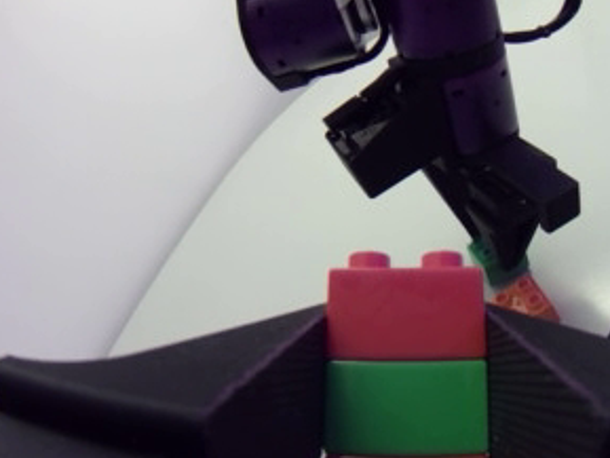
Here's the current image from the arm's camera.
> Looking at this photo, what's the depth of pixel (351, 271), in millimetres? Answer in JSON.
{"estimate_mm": 101}
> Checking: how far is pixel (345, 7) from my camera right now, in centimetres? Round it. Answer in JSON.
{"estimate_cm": 19}
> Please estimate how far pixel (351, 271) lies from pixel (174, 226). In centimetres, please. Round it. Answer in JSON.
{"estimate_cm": 71}
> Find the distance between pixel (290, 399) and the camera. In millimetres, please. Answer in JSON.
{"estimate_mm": 72}
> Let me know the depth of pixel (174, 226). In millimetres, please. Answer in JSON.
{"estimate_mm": 775}
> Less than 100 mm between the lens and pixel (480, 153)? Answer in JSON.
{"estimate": false}
